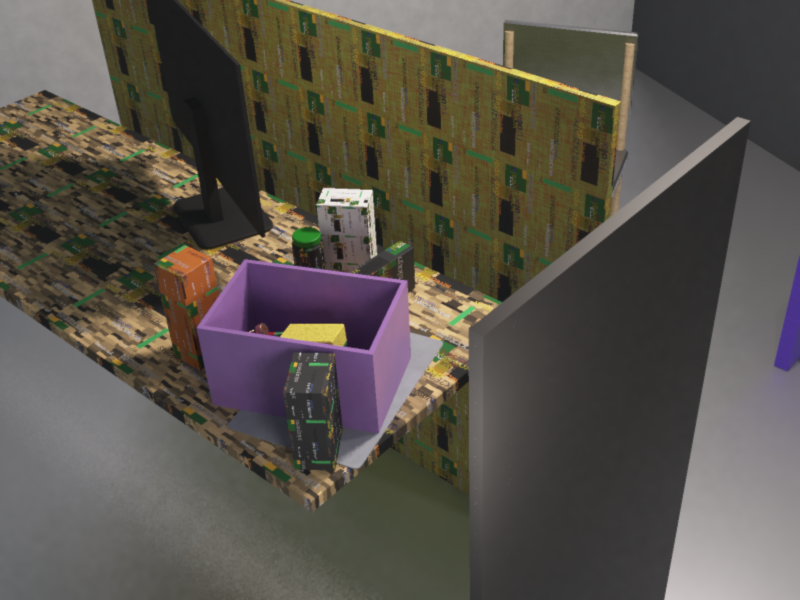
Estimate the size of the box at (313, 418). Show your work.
True size ≈ 18.8 cm
Edge pixels: (306, 353), (319, 469)
Size in the image = sqrt((319 - 306)^2 + (469 - 353)^2) = 117 px
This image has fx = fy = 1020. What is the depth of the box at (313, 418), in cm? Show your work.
Depth = focal length * true size / size in the image = 1020 * 18.8 / 117 = 163.9 cm
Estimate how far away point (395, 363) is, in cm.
172.9
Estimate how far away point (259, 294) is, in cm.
183.5
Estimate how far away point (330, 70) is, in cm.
229.9
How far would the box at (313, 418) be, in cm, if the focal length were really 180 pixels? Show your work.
Depth = focal length * true size / size in the image = 180 * 18.8 / 117 = 28.9 cm
